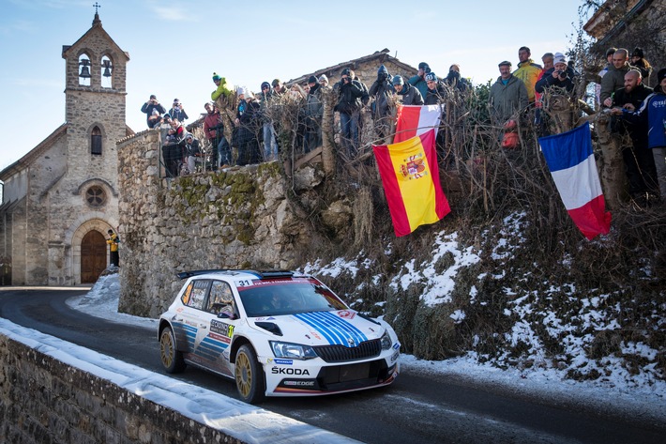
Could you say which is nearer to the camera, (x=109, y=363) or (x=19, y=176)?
(x=109, y=363)

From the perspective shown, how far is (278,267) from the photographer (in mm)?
14828

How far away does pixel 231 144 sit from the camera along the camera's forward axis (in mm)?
16812

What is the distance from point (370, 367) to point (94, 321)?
13.4 meters

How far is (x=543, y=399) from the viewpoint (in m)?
7.18

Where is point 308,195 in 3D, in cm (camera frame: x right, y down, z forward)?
(-60, -63, 1464)

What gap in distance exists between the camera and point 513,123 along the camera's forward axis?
35.7 ft

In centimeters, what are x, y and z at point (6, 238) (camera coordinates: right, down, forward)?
(-2205, 114, 4103)

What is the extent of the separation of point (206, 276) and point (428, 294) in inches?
147

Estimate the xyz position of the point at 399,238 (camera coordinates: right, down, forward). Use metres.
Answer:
(1.35, 0.34, 12.39)

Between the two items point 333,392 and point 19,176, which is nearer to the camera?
point 333,392

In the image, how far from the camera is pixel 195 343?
28.9 ft

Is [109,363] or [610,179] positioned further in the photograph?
[610,179]

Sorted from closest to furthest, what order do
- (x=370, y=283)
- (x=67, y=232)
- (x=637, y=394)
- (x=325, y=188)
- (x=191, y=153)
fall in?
(x=637, y=394) < (x=370, y=283) < (x=325, y=188) < (x=191, y=153) < (x=67, y=232)

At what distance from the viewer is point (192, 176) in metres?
18.3

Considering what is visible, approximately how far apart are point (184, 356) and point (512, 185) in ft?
21.1

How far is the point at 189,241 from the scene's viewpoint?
59.0 ft

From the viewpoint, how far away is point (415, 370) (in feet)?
29.9

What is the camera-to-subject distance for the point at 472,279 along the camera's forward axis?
10.1 m

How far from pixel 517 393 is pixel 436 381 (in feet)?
3.93

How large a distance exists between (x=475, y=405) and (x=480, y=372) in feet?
5.40

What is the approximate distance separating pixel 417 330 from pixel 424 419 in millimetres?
3582

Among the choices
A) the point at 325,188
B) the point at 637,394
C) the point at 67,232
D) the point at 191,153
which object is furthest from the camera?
the point at 67,232
